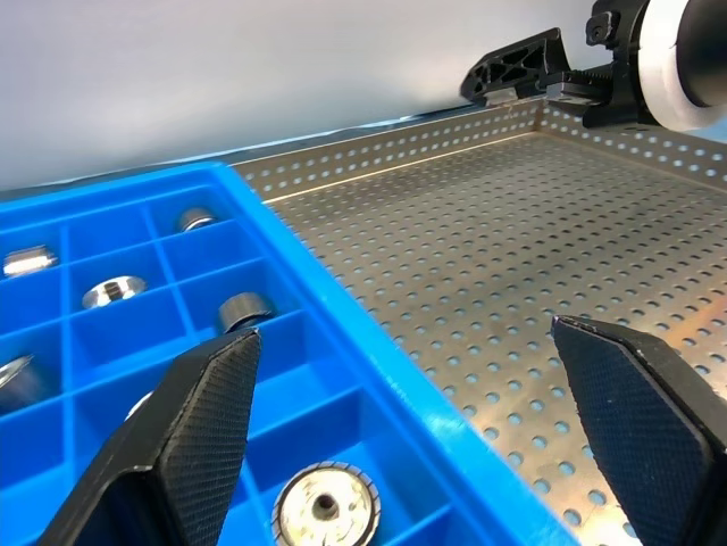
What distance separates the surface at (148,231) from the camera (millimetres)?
283 mm
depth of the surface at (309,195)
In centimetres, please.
44.1 cm
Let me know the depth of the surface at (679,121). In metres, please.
0.218 m
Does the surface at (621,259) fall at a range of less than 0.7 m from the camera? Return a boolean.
true
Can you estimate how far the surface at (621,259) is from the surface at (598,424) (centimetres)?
30.0 cm
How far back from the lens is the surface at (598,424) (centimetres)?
8.6 cm
